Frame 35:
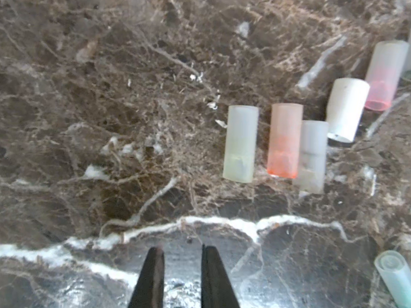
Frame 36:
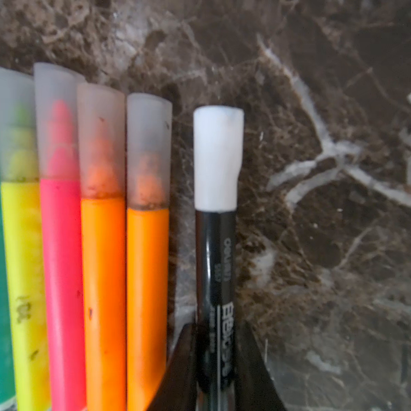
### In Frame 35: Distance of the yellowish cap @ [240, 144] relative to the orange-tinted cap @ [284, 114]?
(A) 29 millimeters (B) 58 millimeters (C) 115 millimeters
A

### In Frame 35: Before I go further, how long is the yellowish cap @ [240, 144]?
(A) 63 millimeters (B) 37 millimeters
B

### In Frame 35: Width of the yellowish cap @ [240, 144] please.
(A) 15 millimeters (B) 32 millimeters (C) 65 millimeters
A

